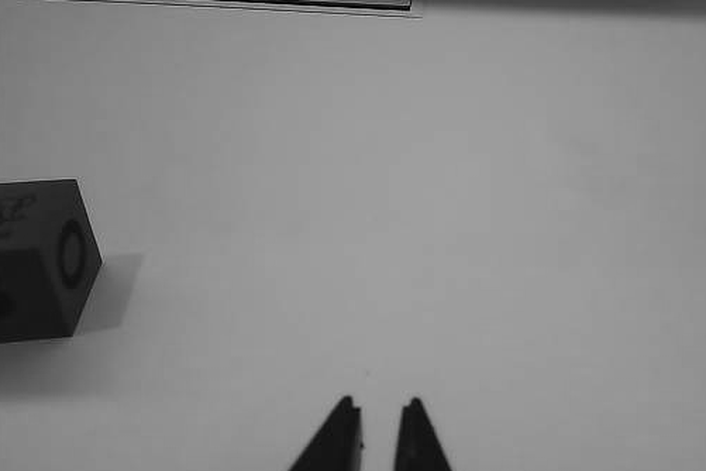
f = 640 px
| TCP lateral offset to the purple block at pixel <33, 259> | 0.15 m left. |
